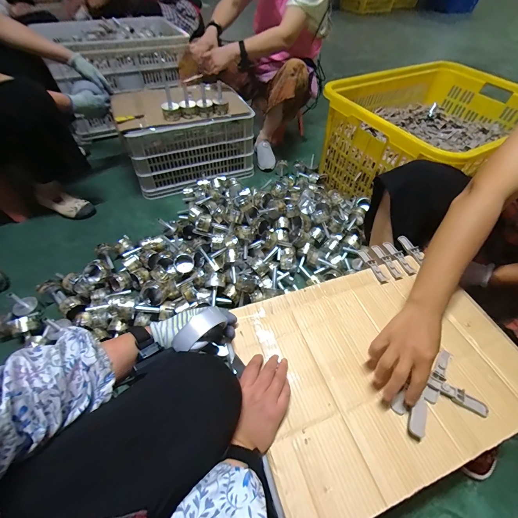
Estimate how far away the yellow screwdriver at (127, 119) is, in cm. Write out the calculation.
Edges: (115, 121), (143, 114)
True size across the line of sight ≈ 10.6 cm
Size in the image = √((143 - 115)² + (121 - 114)²) = 29 px
Focal length ≈ 260 px
Distance = focal length × true size / size in the image = 260 × 10.6 / 29 = 95.0 cm
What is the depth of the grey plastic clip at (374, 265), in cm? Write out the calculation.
Edges: (362, 249), (384, 283)
True size across the line of sight ≈ 9.3 cm
Size in the image = √((384 - 362)² + (283 - 249)²) = 40 px
Distance = focal length × true size / size in the image = 260 × 9.3 / 40 = 60.5 cm
